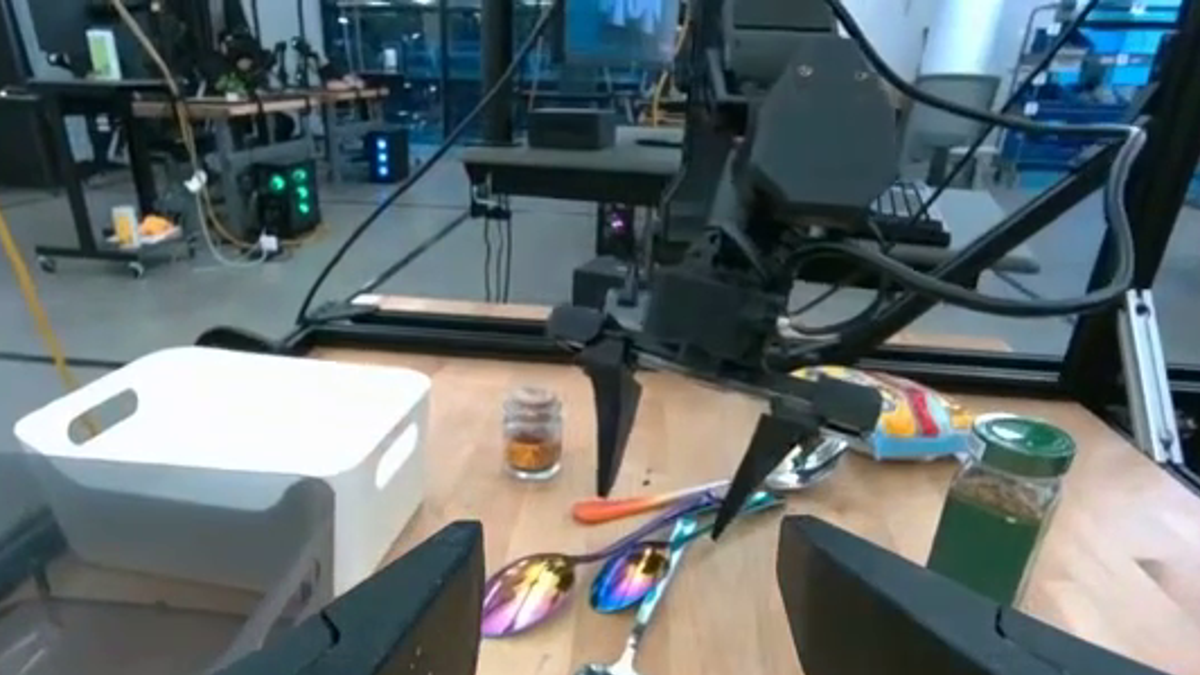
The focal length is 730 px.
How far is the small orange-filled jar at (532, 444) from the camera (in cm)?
50.3
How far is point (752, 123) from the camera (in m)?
0.337
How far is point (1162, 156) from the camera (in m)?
0.559
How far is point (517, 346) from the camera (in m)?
0.702
